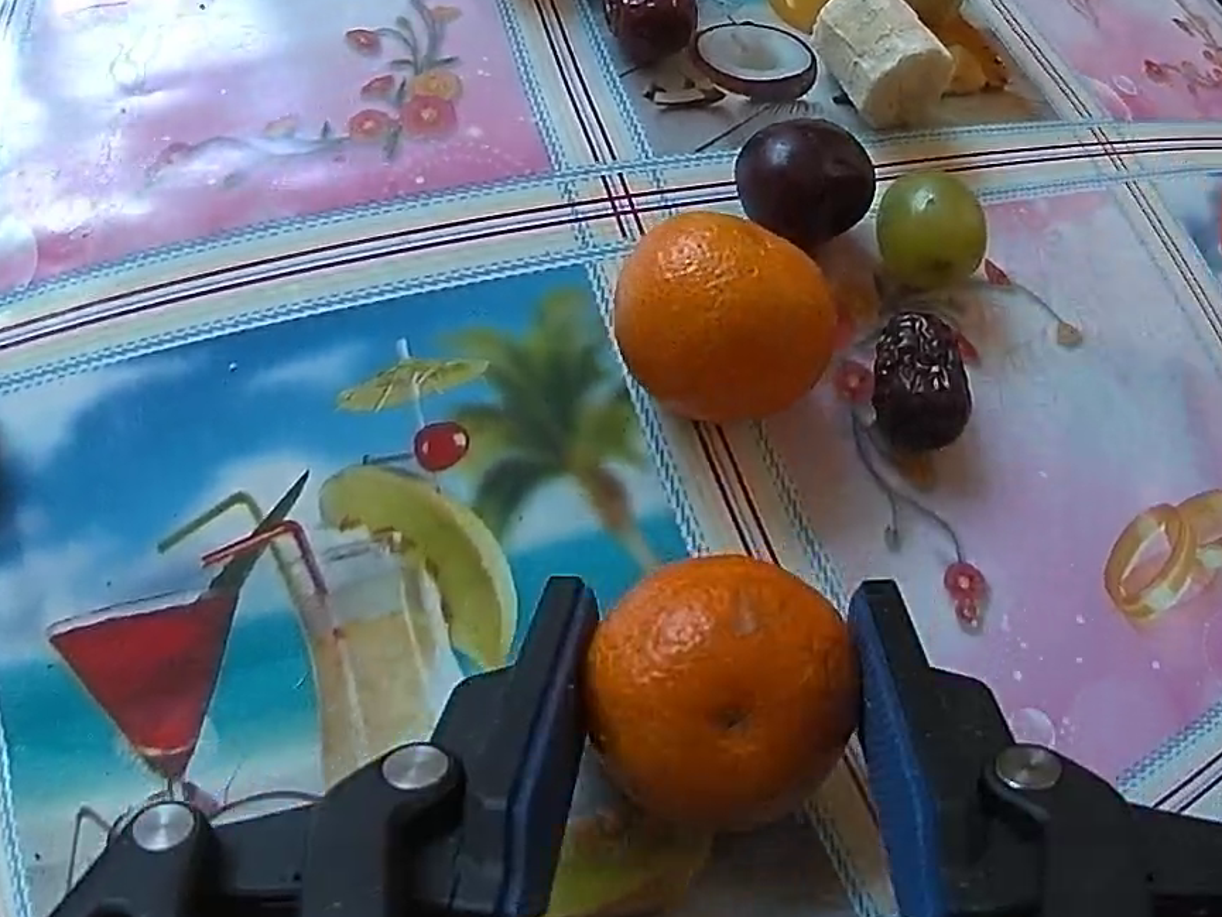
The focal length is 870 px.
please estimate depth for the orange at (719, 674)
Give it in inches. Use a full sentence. Seen from the camera, the orange at (719, 674) lies at a depth of 3.8 inches.
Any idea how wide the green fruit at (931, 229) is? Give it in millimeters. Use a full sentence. Edge to edge, the green fruit at (931, 229) spans 22 millimeters.
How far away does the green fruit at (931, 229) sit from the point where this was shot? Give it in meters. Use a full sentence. The camera sees the green fruit at (931, 229) at a depth of 0.161 meters.
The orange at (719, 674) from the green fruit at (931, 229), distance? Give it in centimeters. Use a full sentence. As the crow flies, the orange at (719, 674) to the green fruit at (931, 229) is 9.8 centimeters.
